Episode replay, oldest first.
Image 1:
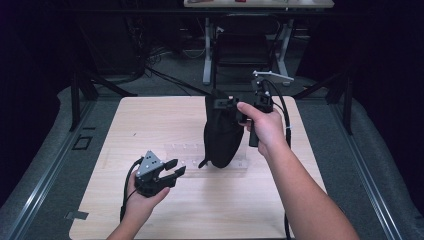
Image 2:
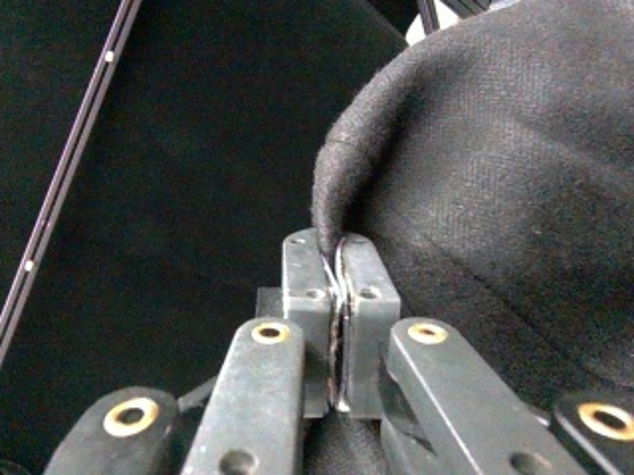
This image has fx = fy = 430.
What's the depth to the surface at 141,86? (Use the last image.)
about 1.032m
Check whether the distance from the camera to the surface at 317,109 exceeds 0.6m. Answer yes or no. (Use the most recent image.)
yes
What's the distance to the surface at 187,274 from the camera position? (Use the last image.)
about 1.191m
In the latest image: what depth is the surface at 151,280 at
about 1.145m
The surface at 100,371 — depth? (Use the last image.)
about 1.131m
